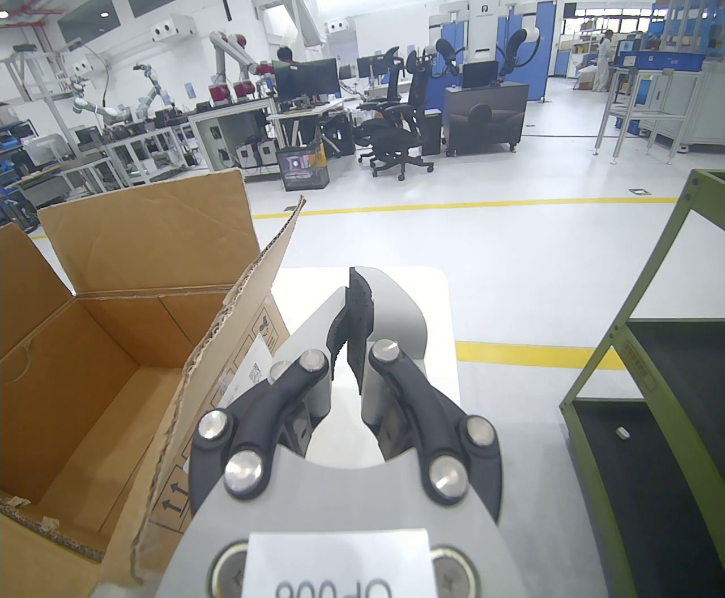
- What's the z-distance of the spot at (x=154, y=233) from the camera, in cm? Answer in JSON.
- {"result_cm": 30.8}
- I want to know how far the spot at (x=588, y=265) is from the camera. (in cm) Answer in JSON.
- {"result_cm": 144.3}
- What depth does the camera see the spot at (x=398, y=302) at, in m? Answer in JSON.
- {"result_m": 0.108}
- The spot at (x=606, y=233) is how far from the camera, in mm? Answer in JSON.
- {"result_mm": 1635}
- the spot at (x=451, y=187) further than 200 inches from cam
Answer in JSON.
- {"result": false}
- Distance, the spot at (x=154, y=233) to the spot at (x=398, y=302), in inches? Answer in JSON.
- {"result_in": 12.8}
